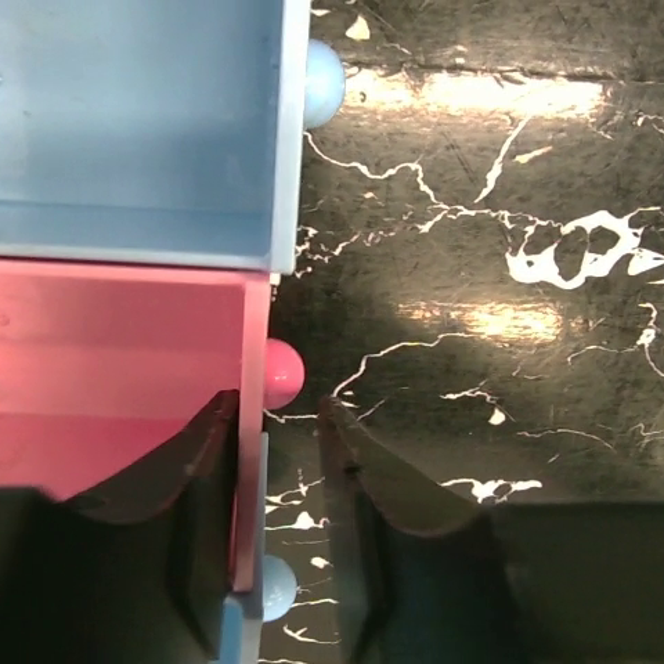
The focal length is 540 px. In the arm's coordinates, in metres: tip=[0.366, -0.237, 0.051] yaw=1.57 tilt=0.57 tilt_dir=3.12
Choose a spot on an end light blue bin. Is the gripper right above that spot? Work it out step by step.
End light blue bin: pixel (79, 130)
Spot straight below the gripper: (281, 391)
Gap right in the picture ≈ -0.059 m
Gap up in the picture ≈ 0.074 m
Picture right, in the arm's axes = (cos(yaw), sin(yaw)) = (cos(1.57), sin(1.57)) = (0.001, 1.000)
Picture up, in the arm's axes = (-sin(yaw), cos(yaw)) = (-1.000, 0.001)
Move = gap right · picture right + gap up · picture up = -0.059 · (0.001, 1.000) + 0.074 · (-1.000, 0.001) = (-0.074, -0.059) m
Target = tip + move = (0.366, -0.237) + (-0.074, -0.059) = (0.292, -0.296) m
Distance to move = √((-0.074)² + (-0.059)²) = 0.095 m
Lined up (within 0.02 m)? 0.095 ≥ 0.02, so no
